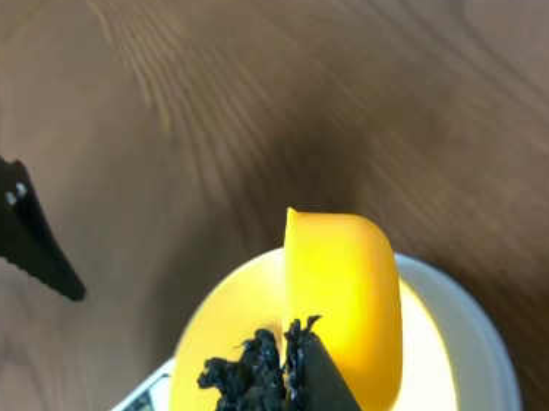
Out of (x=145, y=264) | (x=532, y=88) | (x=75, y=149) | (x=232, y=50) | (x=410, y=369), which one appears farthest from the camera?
(x=75, y=149)

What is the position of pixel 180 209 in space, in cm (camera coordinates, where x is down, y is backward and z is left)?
(0.4, -37.8, 7.5)

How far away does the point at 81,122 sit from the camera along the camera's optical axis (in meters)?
0.518

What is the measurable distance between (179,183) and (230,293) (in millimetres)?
195

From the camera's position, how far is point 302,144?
35.1 cm

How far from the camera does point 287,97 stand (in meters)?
0.384

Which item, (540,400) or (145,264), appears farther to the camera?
(145,264)

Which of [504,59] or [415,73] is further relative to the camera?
[415,73]

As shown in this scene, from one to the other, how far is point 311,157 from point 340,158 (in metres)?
0.023

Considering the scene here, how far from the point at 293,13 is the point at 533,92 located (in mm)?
230

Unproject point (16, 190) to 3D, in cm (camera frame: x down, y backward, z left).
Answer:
(-0.7, -24.2, 13.3)

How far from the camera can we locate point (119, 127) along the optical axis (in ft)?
1.569

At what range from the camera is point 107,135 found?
0.483 meters

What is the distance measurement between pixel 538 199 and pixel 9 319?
0.420 meters

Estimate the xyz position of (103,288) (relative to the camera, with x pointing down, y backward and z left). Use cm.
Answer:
(6.6, -37.6, 13.6)

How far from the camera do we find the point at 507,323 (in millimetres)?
232

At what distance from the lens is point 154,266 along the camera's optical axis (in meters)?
0.362

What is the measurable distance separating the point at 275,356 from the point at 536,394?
179 mm

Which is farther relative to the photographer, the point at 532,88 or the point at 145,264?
the point at 145,264

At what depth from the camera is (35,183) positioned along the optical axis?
1.644ft

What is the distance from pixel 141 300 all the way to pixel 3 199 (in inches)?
6.38

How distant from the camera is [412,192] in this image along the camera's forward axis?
0.291 meters

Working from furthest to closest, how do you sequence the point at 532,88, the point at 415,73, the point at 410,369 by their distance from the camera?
the point at 415,73 → the point at 532,88 → the point at 410,369
